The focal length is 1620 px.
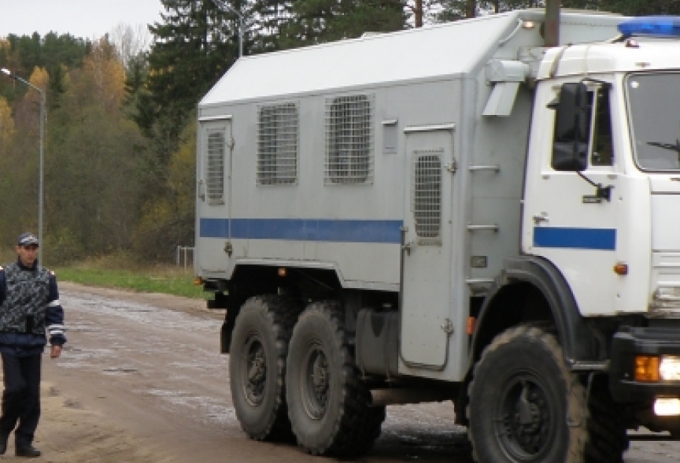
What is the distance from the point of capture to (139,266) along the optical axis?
6646 cm

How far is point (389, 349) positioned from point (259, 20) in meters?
57.4

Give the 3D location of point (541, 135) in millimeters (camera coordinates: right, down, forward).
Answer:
(1410, -674, 11456)

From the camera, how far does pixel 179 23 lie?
73.6 metres

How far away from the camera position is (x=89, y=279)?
53.2 metres

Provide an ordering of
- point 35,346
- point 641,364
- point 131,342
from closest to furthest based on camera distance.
1. point 641,364
2. point 35,346
3. point 131,342

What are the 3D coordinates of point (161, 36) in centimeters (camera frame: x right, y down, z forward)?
(-807, -880, 7363)

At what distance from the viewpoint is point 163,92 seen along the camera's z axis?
73.5 metres

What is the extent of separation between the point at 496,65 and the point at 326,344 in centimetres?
319

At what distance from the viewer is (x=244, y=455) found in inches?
550

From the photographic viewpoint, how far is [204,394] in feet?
61.7

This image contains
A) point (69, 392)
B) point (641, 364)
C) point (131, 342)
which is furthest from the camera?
point (131, 342)

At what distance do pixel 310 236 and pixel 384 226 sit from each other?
1.29m

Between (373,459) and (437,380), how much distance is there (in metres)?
1.45

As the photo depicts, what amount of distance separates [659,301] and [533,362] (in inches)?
47.9

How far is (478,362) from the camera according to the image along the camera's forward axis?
11620mm

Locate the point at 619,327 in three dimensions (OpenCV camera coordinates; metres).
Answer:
(1.78, 0.62, 10.35)

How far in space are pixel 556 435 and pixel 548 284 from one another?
101 centimetres

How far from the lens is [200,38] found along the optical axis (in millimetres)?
73793

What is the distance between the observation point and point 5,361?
13.9 m

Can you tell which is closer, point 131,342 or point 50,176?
point 131,342

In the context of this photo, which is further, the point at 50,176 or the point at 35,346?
the point at 50,176

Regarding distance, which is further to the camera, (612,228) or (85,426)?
(85,426)
